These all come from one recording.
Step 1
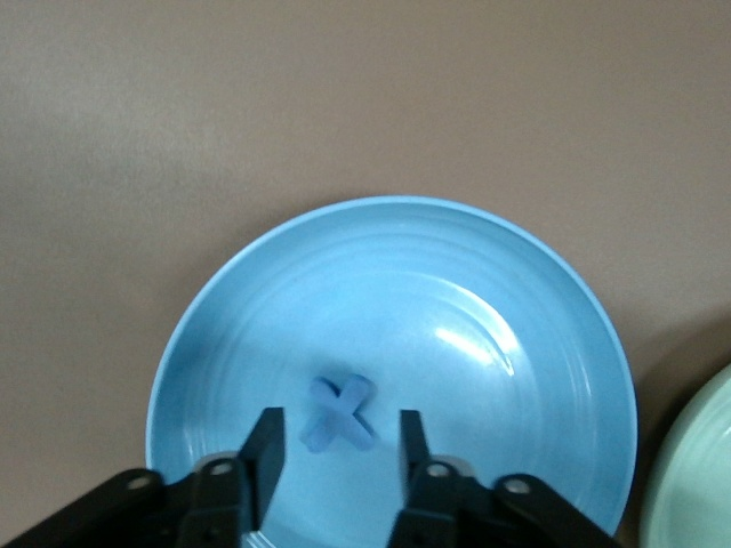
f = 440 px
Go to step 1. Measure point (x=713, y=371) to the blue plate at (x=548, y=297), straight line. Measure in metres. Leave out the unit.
0.099

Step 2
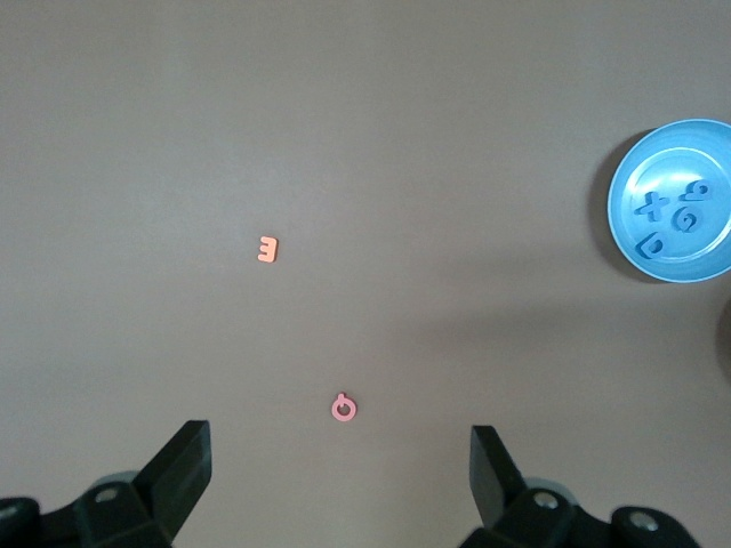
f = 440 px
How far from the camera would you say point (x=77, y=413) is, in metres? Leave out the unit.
0.620

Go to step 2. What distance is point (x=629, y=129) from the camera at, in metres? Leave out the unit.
0.551

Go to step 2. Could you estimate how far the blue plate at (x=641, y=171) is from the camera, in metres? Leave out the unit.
0.550

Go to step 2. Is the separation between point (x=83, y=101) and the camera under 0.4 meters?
no

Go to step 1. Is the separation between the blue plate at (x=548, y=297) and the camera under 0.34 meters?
yes

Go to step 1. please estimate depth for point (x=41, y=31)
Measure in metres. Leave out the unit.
0.182

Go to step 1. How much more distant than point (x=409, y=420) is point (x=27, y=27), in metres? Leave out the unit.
0.030

